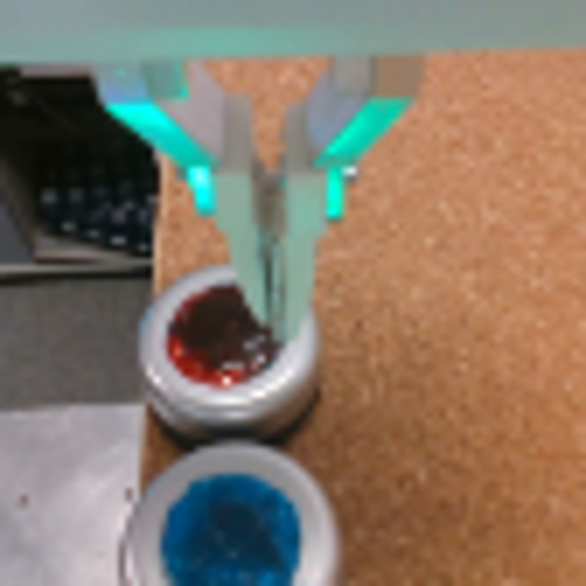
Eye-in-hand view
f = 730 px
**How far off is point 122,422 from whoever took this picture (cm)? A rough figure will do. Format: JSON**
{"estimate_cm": 72}

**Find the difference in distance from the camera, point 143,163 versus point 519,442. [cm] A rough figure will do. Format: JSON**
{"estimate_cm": 141}

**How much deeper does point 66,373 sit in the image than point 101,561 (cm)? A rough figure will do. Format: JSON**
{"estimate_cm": 94}

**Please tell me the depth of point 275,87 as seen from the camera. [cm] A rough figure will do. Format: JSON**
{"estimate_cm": 39}

